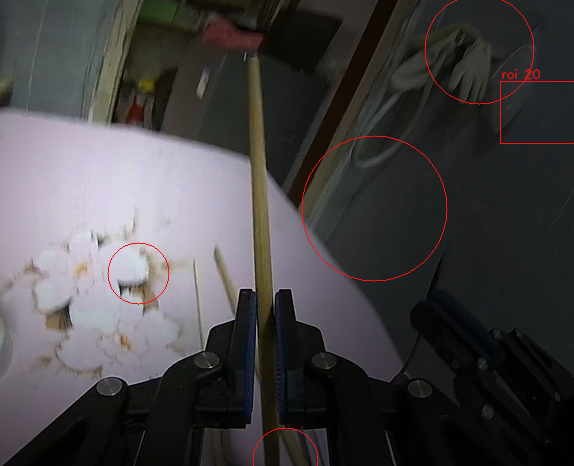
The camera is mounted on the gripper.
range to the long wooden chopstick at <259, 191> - 0.151 m
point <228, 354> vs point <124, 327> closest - Point <228, 354>
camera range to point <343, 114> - 0.941 m
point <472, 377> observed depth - 0.118 m
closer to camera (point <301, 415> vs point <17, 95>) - Point <301, 415>
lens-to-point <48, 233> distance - 0.218 m
